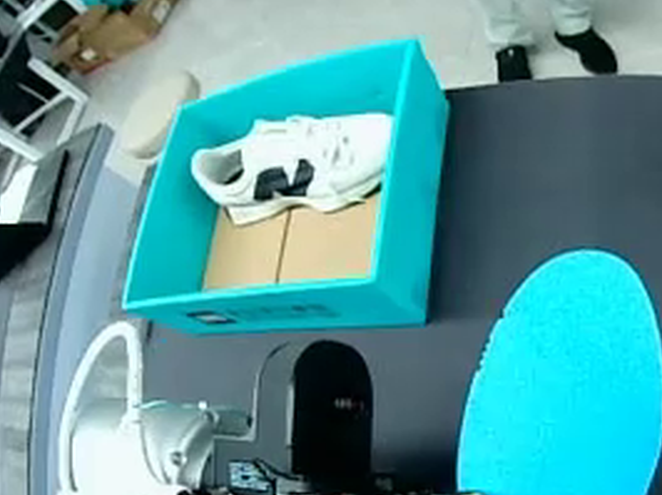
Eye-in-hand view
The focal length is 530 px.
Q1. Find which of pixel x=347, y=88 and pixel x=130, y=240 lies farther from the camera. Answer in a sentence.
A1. I think pixel x=130, y=240.

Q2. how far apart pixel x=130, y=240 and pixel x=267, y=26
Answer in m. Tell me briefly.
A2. Approximately 1.844 m.

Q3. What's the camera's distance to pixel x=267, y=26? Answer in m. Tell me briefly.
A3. Roughly 2.444 m.

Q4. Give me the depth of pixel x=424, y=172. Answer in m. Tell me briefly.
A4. Approximately 0.578 m.

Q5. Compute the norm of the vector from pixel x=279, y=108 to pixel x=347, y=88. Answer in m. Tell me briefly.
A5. Looks like 0.106 m.

